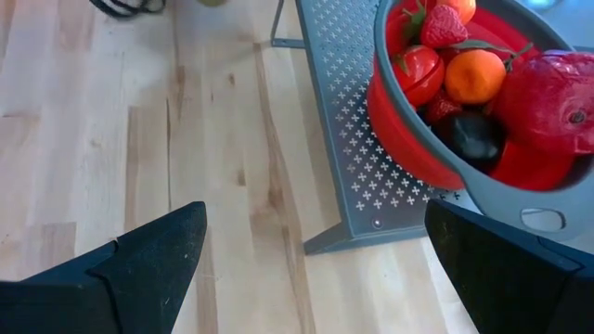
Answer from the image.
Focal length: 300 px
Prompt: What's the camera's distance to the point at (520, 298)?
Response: 6.9 centimeters

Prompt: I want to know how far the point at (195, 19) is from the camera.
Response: 43.6 centimeters

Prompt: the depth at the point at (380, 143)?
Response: 26.7 centimeters

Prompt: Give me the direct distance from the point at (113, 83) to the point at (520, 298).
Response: 42.7 centimeters

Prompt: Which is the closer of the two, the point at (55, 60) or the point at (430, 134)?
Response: the point at (430, 134)

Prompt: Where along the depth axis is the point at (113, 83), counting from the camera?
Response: 36.8 centimeters

